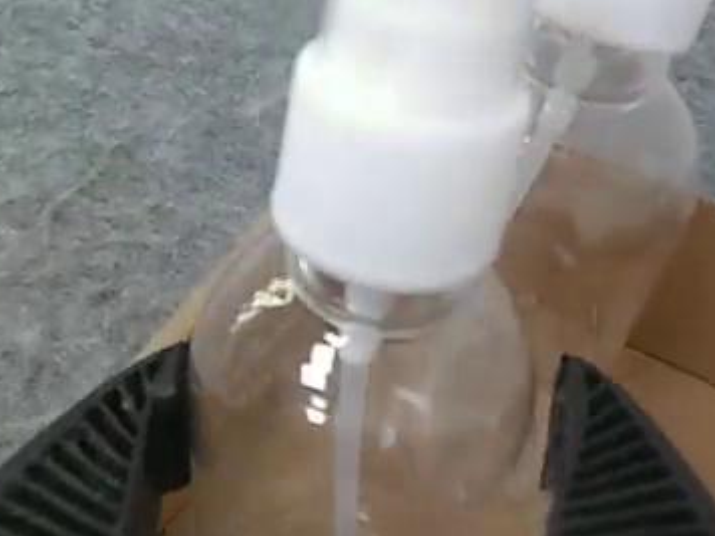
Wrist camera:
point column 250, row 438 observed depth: 0.116 m
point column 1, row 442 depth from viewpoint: 0.220 m
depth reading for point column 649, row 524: 0.097 m
